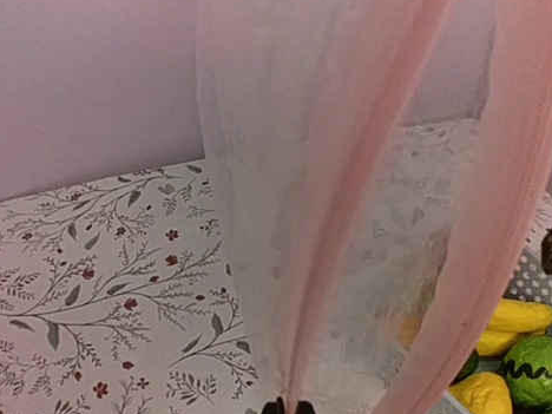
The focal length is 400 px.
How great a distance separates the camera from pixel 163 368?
37.4cm

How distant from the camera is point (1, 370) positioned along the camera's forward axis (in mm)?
350

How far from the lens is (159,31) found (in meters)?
0.461

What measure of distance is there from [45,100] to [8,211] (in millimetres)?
183

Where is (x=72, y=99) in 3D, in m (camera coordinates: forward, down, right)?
(0.477, -0.143, -0.271)

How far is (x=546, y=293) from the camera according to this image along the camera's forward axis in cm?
38.3

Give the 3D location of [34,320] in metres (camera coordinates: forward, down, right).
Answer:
(0.399, 0.130, -0.282)

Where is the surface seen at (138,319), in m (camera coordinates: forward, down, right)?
(0.413, 0.122, -0.151)

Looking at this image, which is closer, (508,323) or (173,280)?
(508,323)

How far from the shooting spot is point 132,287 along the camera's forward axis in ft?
1.447

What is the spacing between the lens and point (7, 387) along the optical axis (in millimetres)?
338

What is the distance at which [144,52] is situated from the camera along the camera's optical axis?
0.474 m

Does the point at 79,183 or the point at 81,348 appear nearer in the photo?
the point at 81,348

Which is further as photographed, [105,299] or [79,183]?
[79,183]

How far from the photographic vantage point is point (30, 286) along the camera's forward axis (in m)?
0.431

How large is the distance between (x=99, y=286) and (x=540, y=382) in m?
0.483

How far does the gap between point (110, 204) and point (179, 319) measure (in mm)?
212

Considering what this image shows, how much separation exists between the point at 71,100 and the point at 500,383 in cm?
59.2

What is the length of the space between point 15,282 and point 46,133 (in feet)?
0.677

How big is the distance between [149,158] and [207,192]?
4.61 inches

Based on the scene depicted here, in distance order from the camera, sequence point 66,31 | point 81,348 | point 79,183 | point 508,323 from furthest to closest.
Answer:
point 79,183 → point 66,31 → point 81,348 → point 508,323

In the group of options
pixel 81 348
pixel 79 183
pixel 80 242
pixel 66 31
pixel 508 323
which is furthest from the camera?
pixel 79 183

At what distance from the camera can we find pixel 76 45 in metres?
0.431
